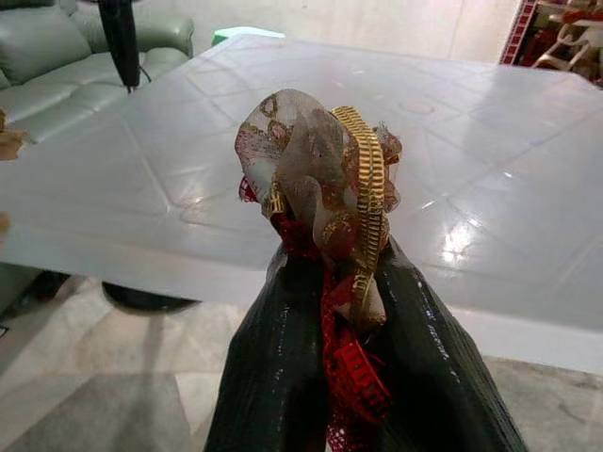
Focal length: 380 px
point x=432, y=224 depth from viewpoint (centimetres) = 30
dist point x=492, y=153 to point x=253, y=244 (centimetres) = 32
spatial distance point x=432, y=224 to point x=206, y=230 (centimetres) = 17
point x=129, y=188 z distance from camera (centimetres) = 31
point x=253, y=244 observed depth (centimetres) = 26
